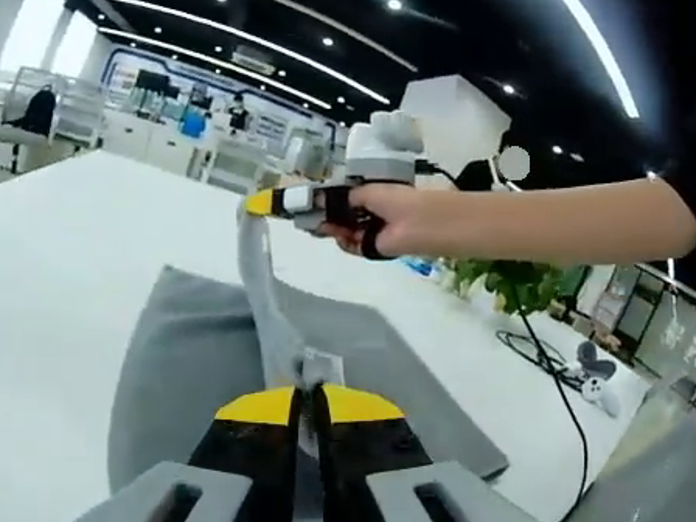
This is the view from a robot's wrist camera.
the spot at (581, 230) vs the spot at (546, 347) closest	The spot at (581, 230)
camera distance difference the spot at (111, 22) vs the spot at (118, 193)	3218 mm
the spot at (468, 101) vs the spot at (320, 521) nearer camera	The spot at (320, 521)
